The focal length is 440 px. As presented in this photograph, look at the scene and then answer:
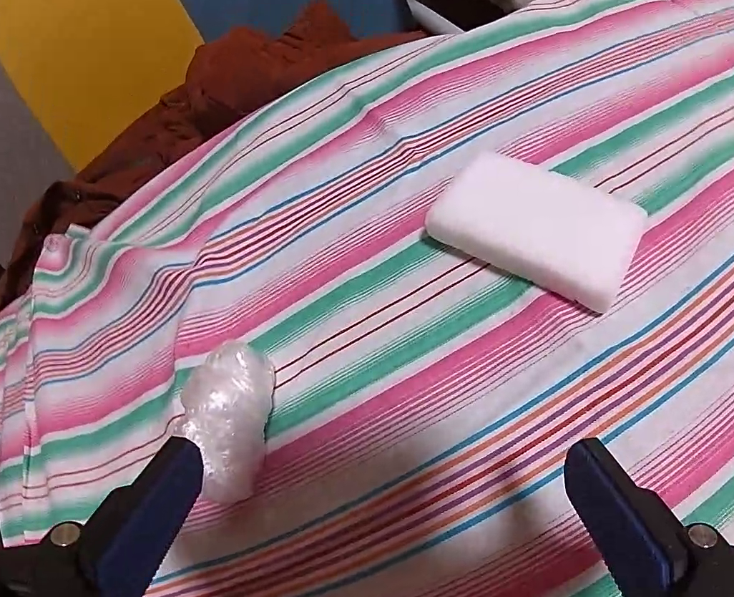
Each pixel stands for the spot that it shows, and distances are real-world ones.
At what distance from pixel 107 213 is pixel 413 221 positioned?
1.629 feet

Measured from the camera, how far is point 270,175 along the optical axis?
0.282m

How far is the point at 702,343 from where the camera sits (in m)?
0.150

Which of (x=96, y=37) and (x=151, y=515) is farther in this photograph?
(x=96, y=37)

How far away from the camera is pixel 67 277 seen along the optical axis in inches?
12.64

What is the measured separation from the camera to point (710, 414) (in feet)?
0.443

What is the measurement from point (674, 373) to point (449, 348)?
101mm

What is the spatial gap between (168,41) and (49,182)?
403 mm

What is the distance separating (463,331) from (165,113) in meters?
0.615

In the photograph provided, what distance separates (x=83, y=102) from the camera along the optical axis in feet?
2.183

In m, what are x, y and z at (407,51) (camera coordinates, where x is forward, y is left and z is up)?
(0.298, -0.029, 0.188)

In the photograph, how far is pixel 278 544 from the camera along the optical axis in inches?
6.62

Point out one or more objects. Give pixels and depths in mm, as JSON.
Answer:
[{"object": "table", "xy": [528, 454], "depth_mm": 156}, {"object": "flat rectangular white block", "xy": [535, 229], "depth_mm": 184}]

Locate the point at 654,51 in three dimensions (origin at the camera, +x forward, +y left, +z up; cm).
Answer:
(24.4, -21.7, 19.1)

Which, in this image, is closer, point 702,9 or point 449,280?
point 449,280

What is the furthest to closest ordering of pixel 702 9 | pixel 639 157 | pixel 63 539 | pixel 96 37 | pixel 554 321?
1. pixel 96 37
2. pixel 702 9
3. pixel 639 157
4. pixel 554 321
5. pixel 63 539

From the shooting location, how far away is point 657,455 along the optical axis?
13.7 centimetres

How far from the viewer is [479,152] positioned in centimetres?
24.0
